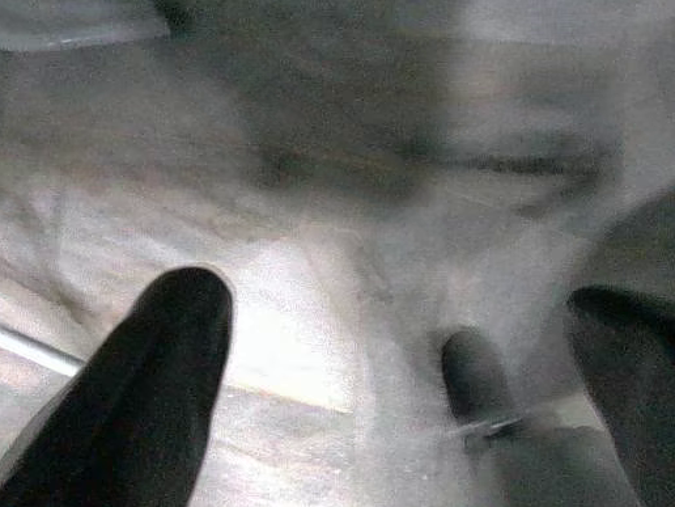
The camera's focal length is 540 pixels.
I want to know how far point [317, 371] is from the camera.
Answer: Around 61.5 centimetres
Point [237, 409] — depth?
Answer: Around 62.0 centimetres
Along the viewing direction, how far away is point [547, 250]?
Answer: Around 59.6 centimetres
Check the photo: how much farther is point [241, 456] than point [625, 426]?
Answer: Around 54.4 centimetres
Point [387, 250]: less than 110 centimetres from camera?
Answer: Yep
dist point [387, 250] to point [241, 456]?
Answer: Around 30.3 centimetres
